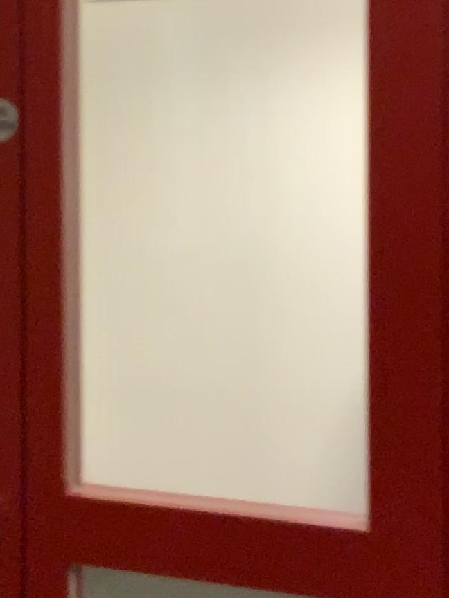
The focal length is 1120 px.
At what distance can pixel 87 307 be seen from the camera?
4412 mm

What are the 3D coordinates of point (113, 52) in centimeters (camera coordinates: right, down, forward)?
(-43, -96, 429)

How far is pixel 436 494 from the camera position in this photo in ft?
4.44

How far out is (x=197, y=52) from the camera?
419 cm

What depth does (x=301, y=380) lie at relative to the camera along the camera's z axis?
13.9 feet

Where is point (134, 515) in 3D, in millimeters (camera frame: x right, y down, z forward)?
(-118, 281, 1501)

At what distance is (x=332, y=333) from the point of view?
417 cm

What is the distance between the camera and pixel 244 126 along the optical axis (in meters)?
4.18

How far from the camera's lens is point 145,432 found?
14.6 feet

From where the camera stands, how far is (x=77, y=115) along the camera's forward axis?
430 cm

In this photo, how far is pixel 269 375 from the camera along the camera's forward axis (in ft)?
14.0

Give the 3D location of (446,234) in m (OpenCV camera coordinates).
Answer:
(0.26, -0.07, 1.30)
